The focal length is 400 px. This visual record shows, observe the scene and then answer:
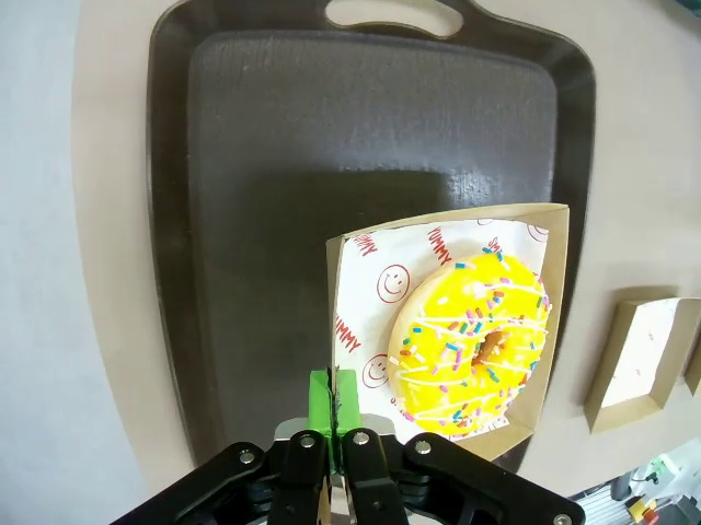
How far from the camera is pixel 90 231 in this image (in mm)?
234

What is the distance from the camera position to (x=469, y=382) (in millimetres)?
181

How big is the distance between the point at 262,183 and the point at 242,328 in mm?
101

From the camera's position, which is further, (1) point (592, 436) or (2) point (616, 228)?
(1) point (592, 436)

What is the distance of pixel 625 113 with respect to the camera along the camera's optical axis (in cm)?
26.1

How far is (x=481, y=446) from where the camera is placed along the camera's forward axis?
0.685 feet

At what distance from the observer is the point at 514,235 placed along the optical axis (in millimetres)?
185

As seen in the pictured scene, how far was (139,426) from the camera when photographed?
286mm

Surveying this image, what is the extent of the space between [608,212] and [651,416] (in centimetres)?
32.3

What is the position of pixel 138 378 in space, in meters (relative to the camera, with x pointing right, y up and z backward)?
(-0.159, -0.084, -0.272)

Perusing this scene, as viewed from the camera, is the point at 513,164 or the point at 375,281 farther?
the point at 513,164

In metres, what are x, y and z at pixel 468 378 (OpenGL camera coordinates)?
(0.060, -0.052, -0.181)

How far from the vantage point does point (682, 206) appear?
0.298m

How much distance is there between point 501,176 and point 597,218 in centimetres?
10.8

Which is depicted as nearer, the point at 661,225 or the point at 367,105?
the point at 367,105

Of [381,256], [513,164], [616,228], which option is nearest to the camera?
[381,256]

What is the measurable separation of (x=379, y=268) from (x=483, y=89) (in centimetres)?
16.6

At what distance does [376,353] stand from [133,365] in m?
0.202

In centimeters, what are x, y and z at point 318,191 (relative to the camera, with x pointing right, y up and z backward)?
(-1.6, 5.0, -24.9)

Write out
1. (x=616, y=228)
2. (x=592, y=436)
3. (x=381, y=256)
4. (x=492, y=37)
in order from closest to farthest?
(x=381, y=256) → (x=492, y=37) → (x=616, y=228) → (x=592, y=436)

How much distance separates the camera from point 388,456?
9.8 cm

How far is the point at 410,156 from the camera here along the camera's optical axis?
0.818 feet
